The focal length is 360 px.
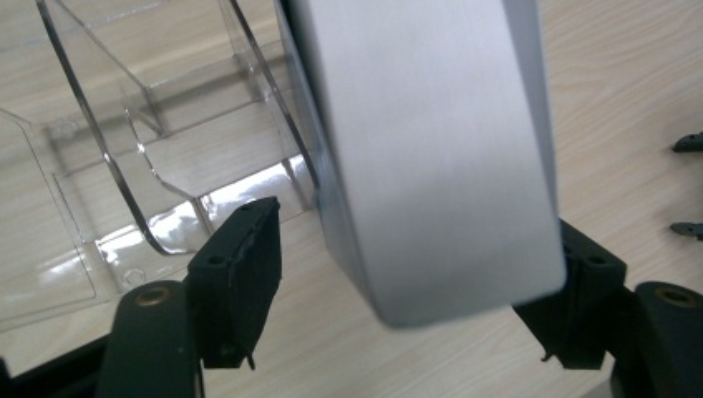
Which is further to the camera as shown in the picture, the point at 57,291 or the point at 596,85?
the point at 596,85

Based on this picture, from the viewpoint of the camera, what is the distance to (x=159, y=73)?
0.289 metres

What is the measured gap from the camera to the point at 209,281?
6.9 centimetres

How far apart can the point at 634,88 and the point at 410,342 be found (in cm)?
34.4

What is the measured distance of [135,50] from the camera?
288 mm

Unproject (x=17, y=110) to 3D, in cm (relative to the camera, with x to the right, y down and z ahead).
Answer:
(-25.0, -6.6, 26.8)

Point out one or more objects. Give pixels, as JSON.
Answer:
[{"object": "clear plastic holder", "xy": [156, 156]}]

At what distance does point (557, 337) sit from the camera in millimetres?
80

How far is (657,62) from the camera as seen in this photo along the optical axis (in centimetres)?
37.6

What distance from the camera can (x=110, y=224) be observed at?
26.9 centimetres

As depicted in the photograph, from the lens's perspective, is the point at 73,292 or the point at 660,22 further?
the point at 660,22

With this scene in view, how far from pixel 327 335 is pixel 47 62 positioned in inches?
12.03

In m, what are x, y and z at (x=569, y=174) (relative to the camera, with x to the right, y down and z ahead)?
(0.210, -0.022, 0.342)

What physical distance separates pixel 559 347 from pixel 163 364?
79 mm

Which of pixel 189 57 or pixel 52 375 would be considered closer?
pixel 52 375

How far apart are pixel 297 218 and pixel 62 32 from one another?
183 mm

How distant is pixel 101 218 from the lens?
0.269 meters

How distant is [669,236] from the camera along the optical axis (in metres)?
0.352
